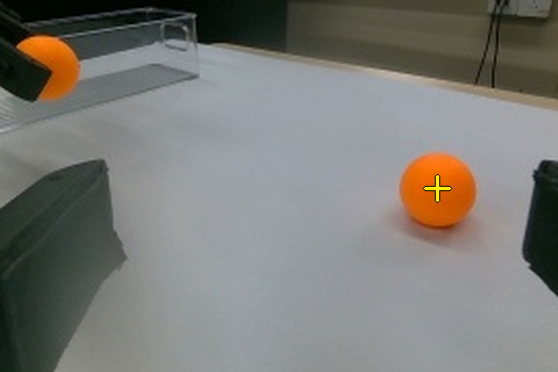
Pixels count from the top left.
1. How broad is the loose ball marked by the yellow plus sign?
1.5 in.
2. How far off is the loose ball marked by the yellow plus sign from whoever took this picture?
9.0 in.
